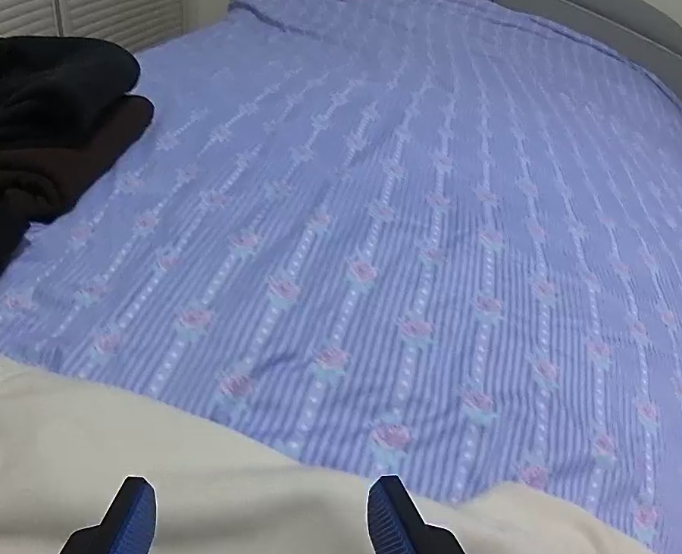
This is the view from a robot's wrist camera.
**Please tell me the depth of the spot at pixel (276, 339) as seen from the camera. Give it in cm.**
About 31.5 cm

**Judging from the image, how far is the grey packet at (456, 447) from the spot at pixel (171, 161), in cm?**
I can't tell, because I don't see any grey packet.

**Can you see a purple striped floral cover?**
Yes

